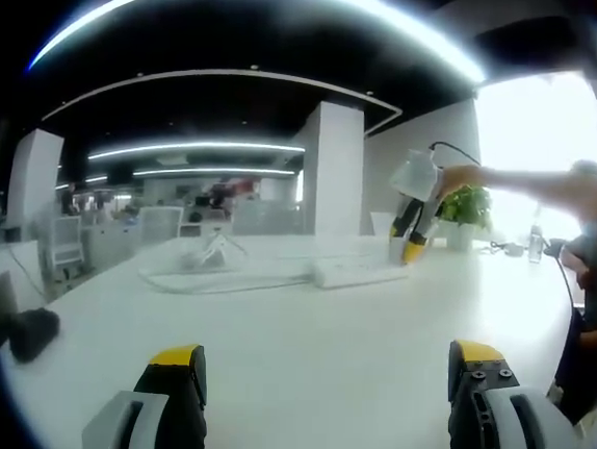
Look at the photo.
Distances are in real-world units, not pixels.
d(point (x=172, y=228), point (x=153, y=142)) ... 3.05m
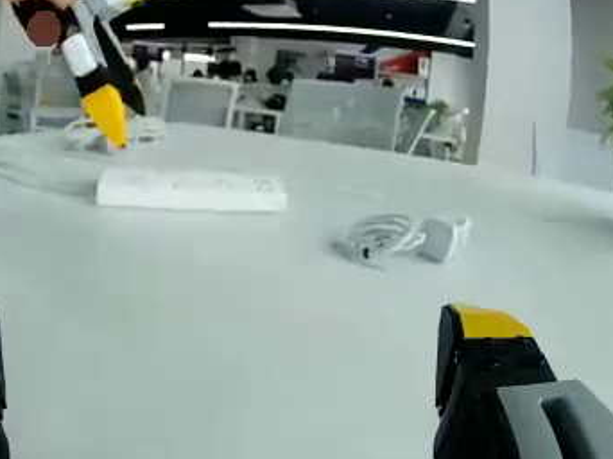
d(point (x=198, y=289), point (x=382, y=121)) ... 1.15m
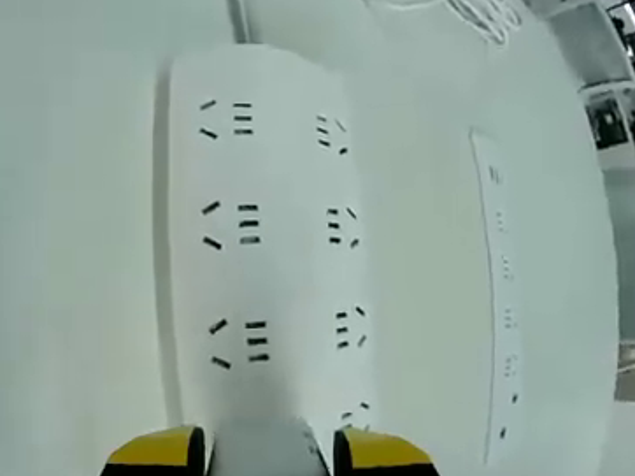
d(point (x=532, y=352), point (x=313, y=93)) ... 0.33m
